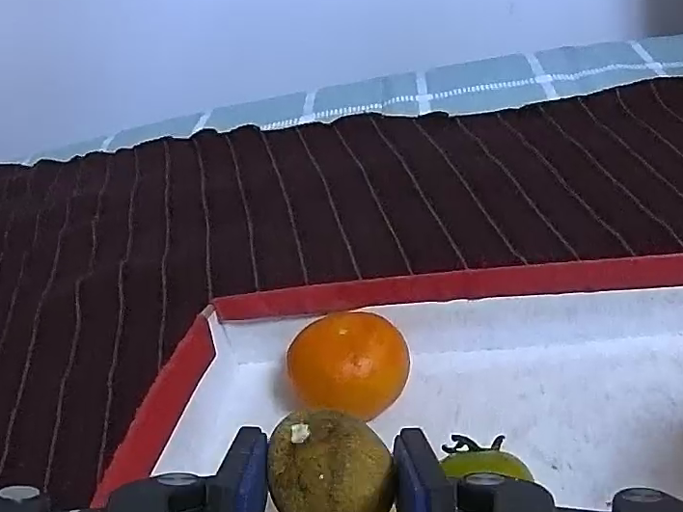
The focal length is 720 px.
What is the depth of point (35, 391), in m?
0.320
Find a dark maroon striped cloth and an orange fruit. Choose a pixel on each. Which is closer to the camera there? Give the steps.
Dark maroon striped cloth: pixel (1, 315), depth ≈ 38.8 cm
Orange fruit: pixel (349, 363), depth ≈ 24.9 cm
Depths: 24.9 < 38.8
Closer: orange fruit
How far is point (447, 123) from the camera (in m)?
0.462
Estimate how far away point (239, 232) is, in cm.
40.5
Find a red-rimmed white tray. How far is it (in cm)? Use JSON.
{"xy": [661, 372], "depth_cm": 24.3}
